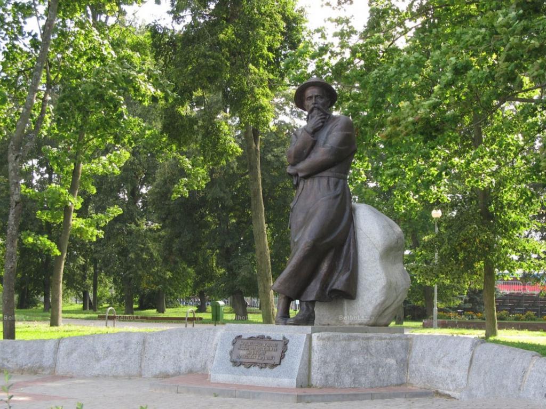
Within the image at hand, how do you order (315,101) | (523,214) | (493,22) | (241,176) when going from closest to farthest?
(315,101) → (493,22) → (523,214) → (241,176)

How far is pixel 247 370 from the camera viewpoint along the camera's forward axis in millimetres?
8109

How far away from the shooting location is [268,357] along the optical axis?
800 cm

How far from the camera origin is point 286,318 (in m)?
8.75

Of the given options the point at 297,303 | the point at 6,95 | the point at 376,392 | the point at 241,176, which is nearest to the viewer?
the point at 376,392

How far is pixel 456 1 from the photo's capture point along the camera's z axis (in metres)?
14.5

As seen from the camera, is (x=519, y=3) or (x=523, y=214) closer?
(x=519, y=3)

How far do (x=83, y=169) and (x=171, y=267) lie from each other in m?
13.0

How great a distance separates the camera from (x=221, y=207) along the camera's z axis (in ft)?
115

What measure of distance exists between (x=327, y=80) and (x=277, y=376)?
1056cm

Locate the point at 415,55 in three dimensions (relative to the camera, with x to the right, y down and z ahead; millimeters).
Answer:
(2785, -2920, 14001)

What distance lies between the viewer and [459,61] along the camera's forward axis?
11.6 metres

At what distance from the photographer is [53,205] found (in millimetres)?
21857

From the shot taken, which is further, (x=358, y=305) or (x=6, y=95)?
(x=6, y=95)

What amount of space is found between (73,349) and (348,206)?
4451 millimetres

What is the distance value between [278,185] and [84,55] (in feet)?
59.2

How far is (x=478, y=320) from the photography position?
118 feet

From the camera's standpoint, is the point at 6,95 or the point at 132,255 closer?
the point at 6,95

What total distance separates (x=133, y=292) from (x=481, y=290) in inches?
781

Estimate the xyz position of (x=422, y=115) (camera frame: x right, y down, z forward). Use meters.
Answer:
(2.47, -1.47, 11.80)

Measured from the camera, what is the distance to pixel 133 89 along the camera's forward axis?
52.8 ft

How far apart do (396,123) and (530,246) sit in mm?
12750

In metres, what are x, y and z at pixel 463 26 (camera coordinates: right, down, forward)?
(4.14, -3.86, 15.58)
